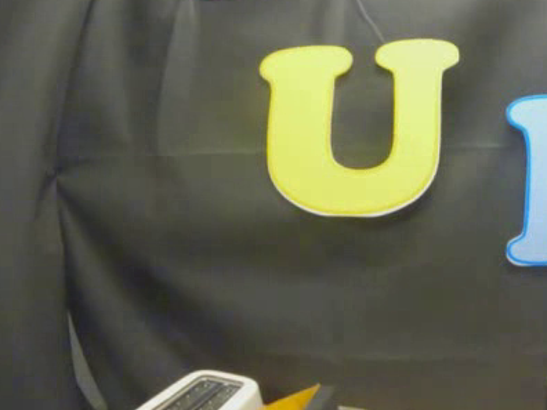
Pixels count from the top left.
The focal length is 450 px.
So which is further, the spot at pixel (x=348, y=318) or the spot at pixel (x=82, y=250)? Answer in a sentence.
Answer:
When the spot at pixel (x=348, y=318) and the spot at pixel (x=82, y=250) are compared by camera distance, the farther is the spot at pixel (x=82, y=250).
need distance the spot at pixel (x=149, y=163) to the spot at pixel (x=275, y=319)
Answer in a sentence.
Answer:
As the crow flies, the spot at pixel (x=149, y=163) to the spot at pixel (x=275, y=319) is 0.43 m.
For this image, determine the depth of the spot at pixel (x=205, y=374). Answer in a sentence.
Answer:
Seen from the camera, the spot at pixel (x=205, y=374) lies at a depth of 0.69 m.
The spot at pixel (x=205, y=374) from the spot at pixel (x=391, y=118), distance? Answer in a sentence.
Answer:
Going straight from the spot at pixel (x=205, y=374) to the spot at pixel (x=391, y=118) covers 0.58 m.
